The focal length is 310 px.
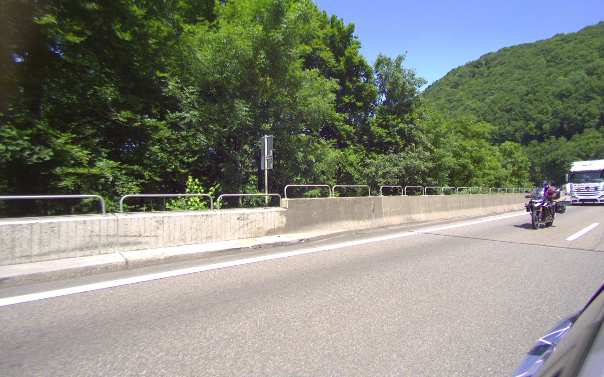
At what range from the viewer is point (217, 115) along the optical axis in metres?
14.9

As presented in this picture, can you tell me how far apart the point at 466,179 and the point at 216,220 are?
1358 inches

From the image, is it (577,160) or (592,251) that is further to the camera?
(577,160)

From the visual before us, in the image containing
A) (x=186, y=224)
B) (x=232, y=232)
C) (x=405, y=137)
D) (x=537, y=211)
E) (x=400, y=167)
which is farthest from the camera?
(x=405, y=137)

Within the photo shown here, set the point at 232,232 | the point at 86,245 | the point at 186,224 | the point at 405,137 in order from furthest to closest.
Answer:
1. the point at 405,137
2. the point at 232,232
3. the point at 186,224
4. the point at 86,245

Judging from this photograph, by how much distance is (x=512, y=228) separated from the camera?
1132cm

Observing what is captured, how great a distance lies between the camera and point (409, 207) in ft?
44.5

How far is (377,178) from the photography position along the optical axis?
21721 mm

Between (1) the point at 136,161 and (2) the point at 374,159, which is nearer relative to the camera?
(1) the point at 136,161

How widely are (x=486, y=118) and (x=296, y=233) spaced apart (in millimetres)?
31407

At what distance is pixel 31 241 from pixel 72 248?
1.99ft

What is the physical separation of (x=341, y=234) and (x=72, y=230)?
710 centimetres

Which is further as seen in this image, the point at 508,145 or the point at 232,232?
the point at 508,145

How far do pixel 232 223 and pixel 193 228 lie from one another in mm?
1007

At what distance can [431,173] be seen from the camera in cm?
2621

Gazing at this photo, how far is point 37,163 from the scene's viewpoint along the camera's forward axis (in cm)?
986

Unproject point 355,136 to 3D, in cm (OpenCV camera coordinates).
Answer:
(559, -454, 3027)

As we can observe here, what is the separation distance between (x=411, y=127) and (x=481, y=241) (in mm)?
16783

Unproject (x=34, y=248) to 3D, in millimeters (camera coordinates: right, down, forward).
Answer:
(-4584, 1065, 5428)

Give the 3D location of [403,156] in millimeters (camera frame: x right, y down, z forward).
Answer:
(7516, -1924, 22257)

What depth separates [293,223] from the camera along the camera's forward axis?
9207mm

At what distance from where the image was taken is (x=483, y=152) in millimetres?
33399

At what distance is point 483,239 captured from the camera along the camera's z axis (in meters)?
9.14
